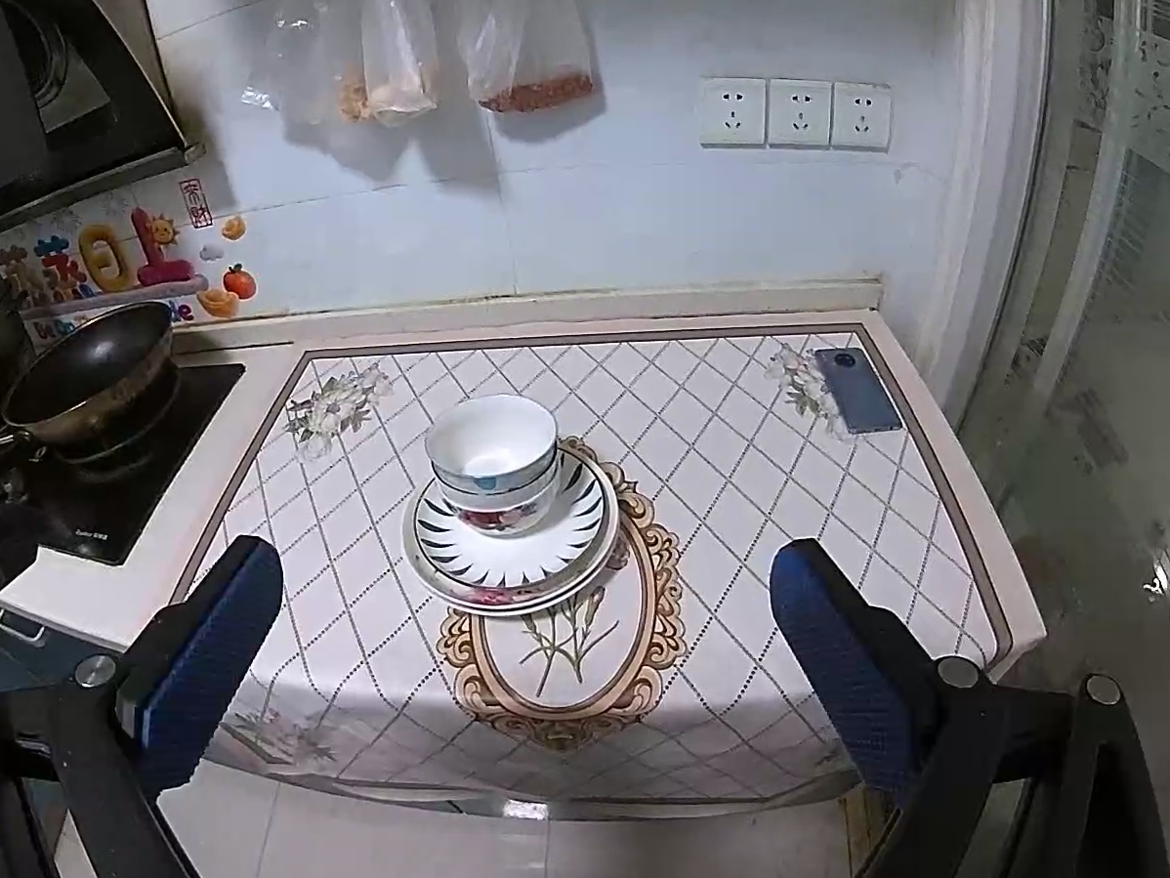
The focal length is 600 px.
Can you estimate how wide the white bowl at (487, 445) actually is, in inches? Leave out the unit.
4.5

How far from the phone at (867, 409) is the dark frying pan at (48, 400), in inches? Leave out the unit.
46.1

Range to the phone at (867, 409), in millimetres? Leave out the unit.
651

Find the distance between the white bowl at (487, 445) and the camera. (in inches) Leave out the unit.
22.2

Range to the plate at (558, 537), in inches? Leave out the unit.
21.4

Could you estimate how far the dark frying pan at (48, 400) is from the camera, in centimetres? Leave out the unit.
72.8

